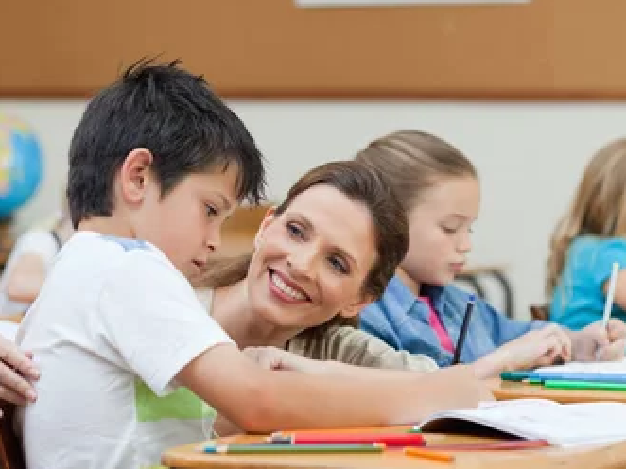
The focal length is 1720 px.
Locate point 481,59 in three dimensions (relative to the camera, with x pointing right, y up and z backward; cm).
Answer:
(53, 55, -544)

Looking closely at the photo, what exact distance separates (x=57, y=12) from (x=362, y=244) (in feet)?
12.6

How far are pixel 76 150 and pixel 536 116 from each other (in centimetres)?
337

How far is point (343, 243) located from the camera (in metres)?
2.27

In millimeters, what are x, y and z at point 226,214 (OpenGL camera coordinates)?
(-111, 25, -2192)

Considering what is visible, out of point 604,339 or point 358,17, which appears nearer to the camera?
point 604,339

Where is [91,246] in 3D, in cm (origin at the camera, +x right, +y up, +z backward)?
(-26, -1, -199)

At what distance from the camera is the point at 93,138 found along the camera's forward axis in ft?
7.19

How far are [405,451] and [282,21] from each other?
3.99 meters

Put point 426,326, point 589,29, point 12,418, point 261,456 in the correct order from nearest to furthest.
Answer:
1. point 261,456
2. point 12,418
3. point 426,326
4. point 589,29

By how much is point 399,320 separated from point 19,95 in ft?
10.9

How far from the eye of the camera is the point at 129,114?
2188mm

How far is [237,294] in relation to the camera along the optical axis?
239 cm

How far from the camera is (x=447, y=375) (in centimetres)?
210

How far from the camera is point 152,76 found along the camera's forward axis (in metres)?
2.24

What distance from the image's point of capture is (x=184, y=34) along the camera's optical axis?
227 inches

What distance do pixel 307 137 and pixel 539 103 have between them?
30.4 inches

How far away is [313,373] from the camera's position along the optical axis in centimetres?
202

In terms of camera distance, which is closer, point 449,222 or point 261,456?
point 261,456

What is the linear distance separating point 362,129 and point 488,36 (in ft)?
1.68

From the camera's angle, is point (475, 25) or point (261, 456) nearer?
point (261, 456)

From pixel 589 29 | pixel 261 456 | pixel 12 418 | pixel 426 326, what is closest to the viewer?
pixel 261 456

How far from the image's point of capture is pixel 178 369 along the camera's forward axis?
1855mm
